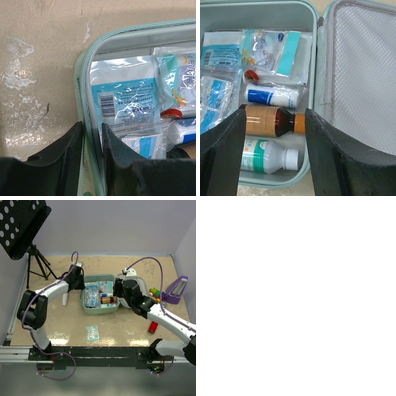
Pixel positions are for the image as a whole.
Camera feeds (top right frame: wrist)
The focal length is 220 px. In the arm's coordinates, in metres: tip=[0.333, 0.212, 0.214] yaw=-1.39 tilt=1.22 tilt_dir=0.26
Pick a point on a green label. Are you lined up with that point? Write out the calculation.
Green label: pixel (261, 153)
Going straight down, the gripper lands at: (302, 141)
Error right in the picture ≈ -0.050 m
Error up in the picture ≈ -0.020 m
Picture right, in the arm's axes = (cos(yaw), sin(yaw)) = (cos(-1.39), sin(-1.39)) = (0.180, -0.984)
Picture up, in the arm's axes = (-sin(yaw), cos(yaw)) = (0.984, 0.180)
Move = error right × picture right + error up × picture up = -0.050 × (0.180, -0.984) + (-0.020) × (0.984, 0.180) = (-0.029, 0.046) m
New position = tip + move = (0.333, 0.212) + (-0.029, 0.046) = (0.304, 0.258) m
Length of the move = √((-0.029)² + 0.046²) = 0.054 m
Lined up (within 0.02 m)? 0.054 ≥ 0.02, so no
